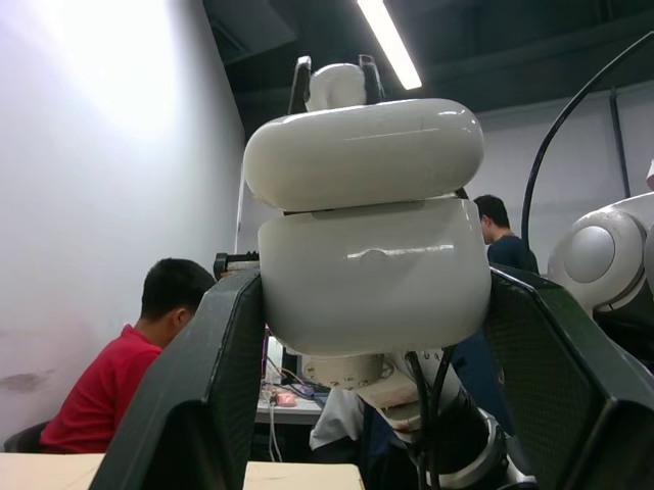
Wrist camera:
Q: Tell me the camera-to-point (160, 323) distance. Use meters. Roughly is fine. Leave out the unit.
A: 1.04
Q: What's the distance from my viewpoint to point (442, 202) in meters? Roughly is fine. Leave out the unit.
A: 0.09
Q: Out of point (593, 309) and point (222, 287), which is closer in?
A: point (222, 287)
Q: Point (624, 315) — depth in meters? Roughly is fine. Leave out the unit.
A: 0.25
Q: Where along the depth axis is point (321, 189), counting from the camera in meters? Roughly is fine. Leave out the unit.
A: 0.09
